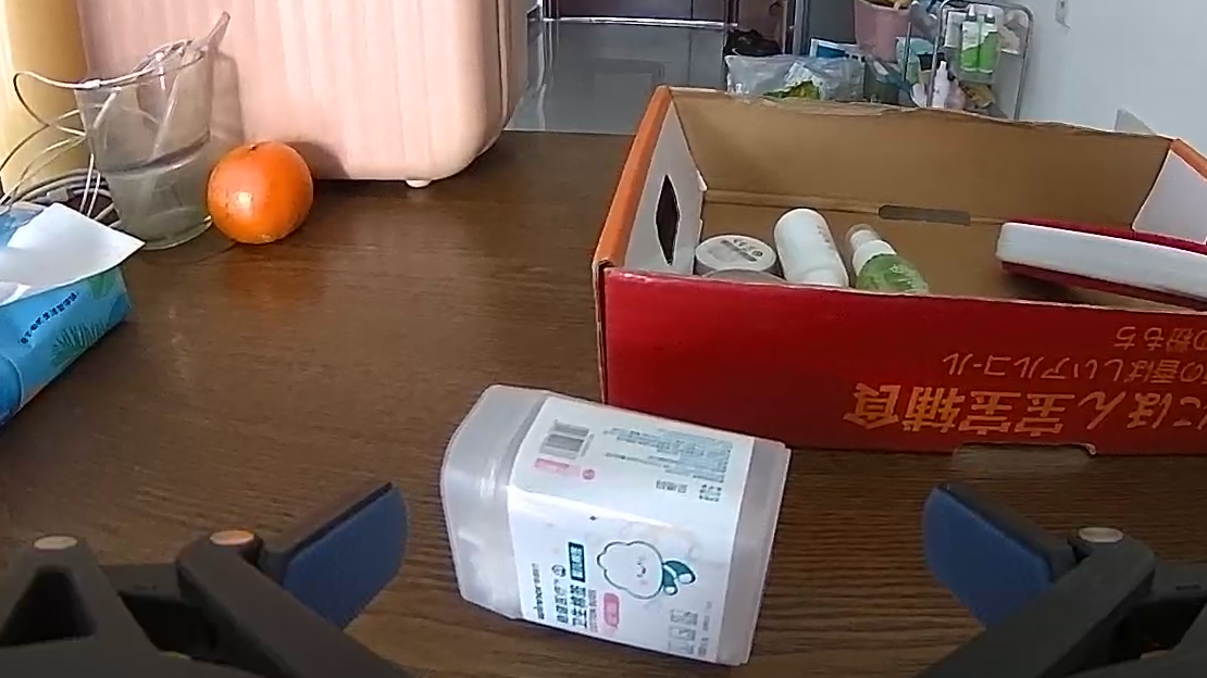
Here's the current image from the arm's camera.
Q: What's the actual width across the white label at (620,503)? Use cm.
A: 5.4 centimeters
Q: If you measured straight from the red cardboard box at (1000,355) to the white label at (620,503) with a ruler, what would you get? Use cm.
A: 15.0 centimeters
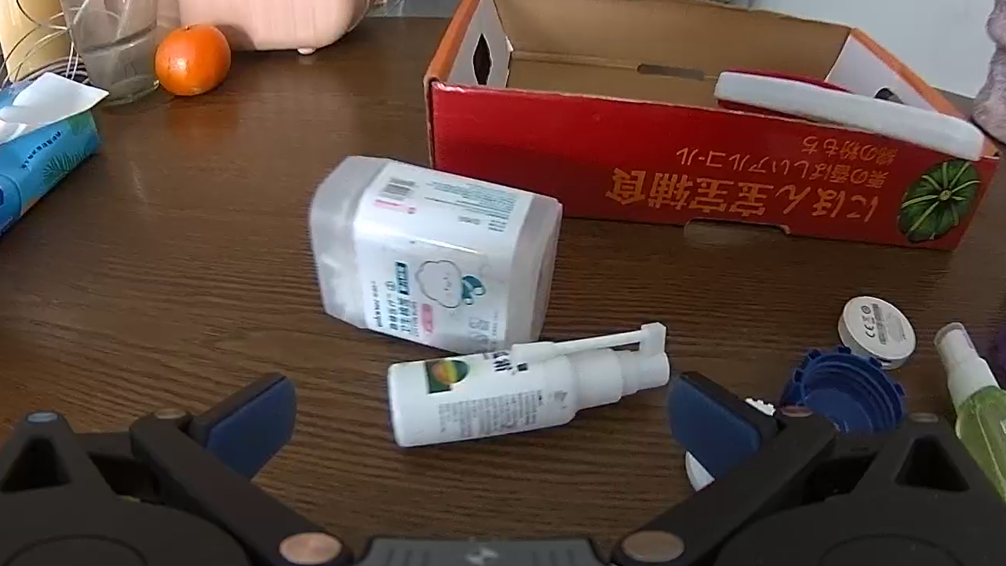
Q: What's the actual width across the white spray bottle at (537,385)? Use cm.
A: 2.8 centimeters
Q: If you measured straight from the orange at (193,59) to the red cardboard box at (598,66) with a ruler, what would you get? Use cm.
A: 32.7 centimeters
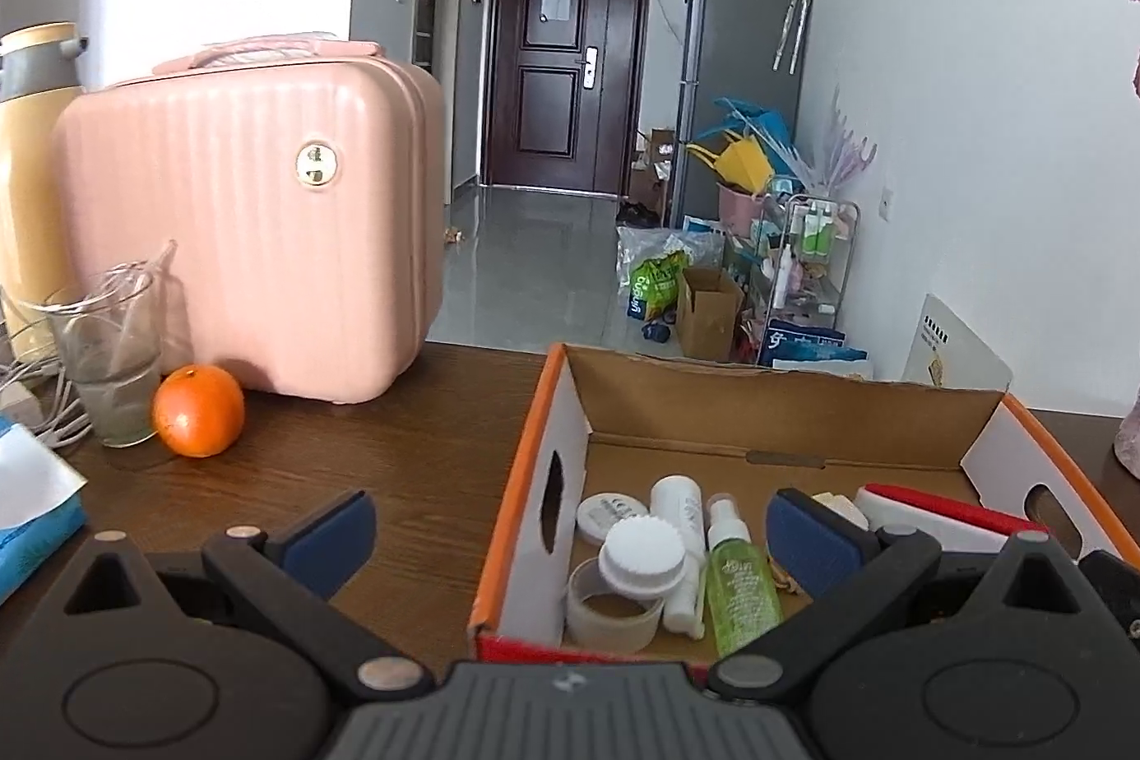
Q: What's the actual width across the white jar lid at (641,558)? Use cm.
A: 3.9 centimeters
Q: If you measured straight from the pink hard case at (303,280) to the cardboard box at (609,424) with a ruler, what would you get? Use cm.
A: 22.0 centimeters
